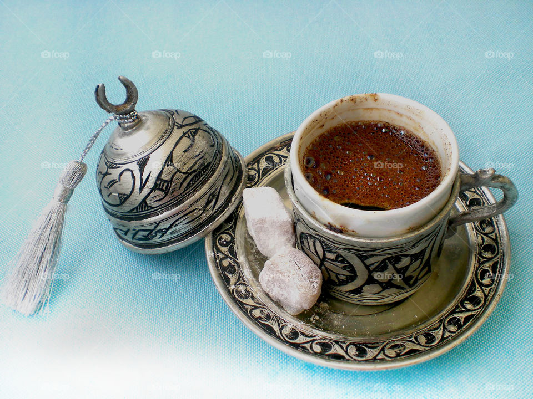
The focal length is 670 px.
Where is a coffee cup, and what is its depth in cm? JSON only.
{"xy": [387, 233], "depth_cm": 22.4}
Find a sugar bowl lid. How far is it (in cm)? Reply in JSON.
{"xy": [165, 176], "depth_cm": 26.2}
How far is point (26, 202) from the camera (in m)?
0.337
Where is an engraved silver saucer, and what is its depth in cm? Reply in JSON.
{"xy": [363, 324], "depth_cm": 25.3}
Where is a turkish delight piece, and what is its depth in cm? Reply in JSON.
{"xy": [268, 220], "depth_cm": 26.3}
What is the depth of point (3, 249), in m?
0.318
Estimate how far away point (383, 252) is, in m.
0.230
